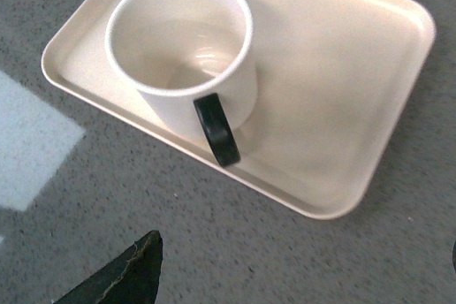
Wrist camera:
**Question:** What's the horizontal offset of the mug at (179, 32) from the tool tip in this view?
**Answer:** left by 0.085 metres

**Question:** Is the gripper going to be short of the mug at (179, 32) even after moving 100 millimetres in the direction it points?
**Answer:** yes

